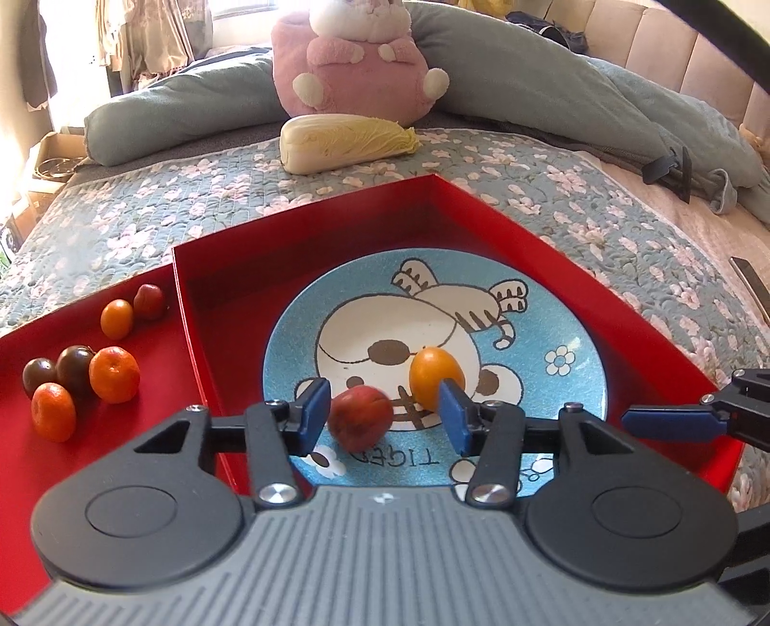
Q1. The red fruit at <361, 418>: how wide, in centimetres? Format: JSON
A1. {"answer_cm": 3.4}

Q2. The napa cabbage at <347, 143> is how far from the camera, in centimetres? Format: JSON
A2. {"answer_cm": 44.7}

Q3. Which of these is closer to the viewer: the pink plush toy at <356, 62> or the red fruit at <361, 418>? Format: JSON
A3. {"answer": "red fruit"}

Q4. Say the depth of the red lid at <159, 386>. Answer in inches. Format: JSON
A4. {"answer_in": 8.1}

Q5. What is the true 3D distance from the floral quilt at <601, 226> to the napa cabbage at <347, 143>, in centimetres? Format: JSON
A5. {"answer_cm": 34.9}

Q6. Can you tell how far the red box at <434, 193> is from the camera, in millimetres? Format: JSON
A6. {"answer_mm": 317}

